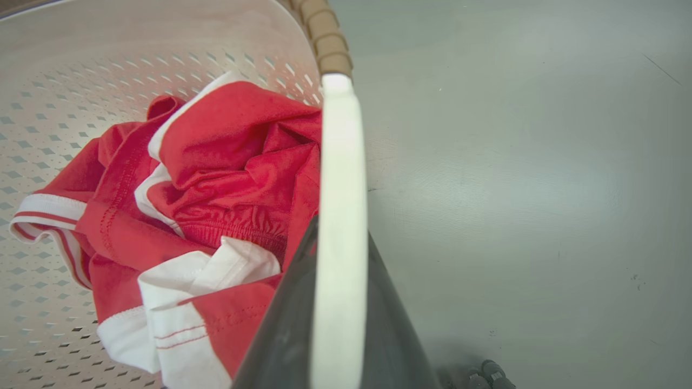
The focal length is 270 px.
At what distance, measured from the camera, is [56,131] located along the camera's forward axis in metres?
0.20

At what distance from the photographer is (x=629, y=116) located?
0.26 metres

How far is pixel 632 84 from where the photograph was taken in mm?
269

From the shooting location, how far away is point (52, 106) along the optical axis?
18.9 centimetres
